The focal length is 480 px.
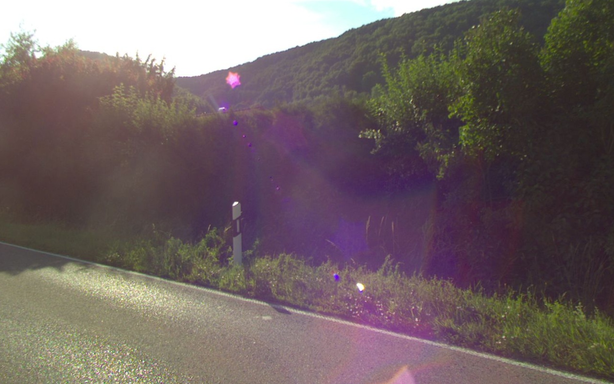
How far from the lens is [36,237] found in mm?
10167

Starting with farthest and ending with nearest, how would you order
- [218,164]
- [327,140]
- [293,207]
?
1. [218,164]
2. [293,207]
3. [327,140]

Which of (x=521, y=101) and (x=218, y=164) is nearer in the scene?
(x=521, y=101)

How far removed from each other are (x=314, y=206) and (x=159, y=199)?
5704mm

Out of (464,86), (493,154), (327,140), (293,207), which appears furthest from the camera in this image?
(293,207)

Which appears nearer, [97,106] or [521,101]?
[521,101]

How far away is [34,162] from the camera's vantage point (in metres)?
17.6

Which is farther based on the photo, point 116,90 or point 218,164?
point 116,90

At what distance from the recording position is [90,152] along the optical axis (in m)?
15.2

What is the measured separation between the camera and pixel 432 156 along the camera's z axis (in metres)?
7.81

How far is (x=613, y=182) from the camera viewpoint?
600cm

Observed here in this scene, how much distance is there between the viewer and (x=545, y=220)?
21.3 ft

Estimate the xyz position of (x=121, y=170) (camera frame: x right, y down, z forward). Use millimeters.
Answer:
(-5869, -664, 14714)

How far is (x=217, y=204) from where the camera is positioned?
43.0ft

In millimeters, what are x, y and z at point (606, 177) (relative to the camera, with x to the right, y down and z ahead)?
(3547, -188, 6125)

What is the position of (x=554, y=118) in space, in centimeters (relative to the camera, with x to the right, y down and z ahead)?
(330, -97, 678)

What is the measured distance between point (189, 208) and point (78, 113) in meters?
7.65

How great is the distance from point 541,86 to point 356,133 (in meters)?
3.65

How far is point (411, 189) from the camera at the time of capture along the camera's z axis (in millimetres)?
9626

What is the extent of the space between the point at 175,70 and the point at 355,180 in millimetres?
18991

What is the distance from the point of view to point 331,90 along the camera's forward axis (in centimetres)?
1077

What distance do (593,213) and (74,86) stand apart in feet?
56.7

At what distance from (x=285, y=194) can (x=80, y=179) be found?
9.13 meters
